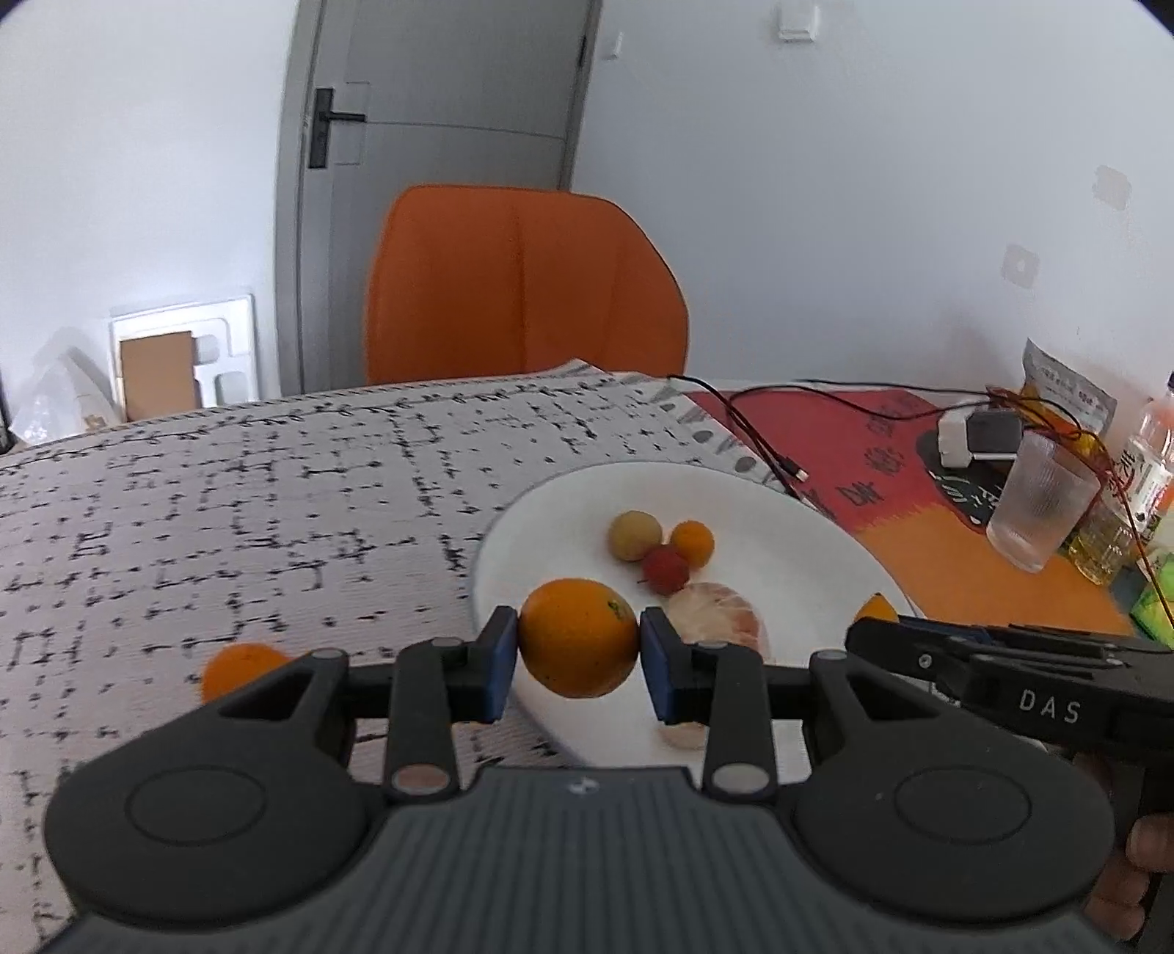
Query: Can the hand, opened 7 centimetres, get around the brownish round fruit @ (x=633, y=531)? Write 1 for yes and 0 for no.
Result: 1
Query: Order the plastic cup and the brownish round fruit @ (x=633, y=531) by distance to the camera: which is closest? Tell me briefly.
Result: The brownish round fruit is in front.
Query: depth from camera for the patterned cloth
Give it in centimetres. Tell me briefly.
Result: About 26.8 centimetres from the camera.
